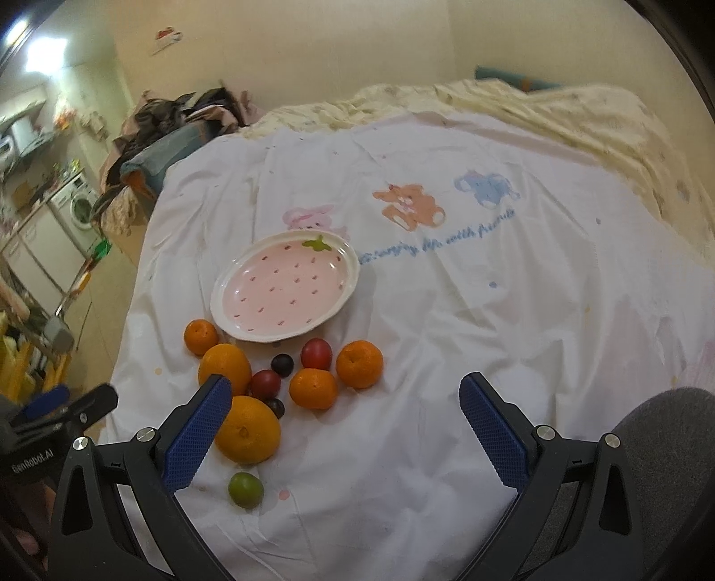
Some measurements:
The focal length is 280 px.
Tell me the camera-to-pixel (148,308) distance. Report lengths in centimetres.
33.3
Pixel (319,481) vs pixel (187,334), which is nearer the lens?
pixel (319,481)
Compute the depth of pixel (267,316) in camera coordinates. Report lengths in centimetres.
33.2
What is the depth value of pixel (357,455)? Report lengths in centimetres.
19.5
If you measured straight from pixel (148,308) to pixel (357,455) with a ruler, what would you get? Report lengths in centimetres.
35.1
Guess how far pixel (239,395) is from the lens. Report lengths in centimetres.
23.9
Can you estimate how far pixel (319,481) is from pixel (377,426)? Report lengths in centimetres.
6.8
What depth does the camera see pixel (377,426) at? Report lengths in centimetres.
21.2
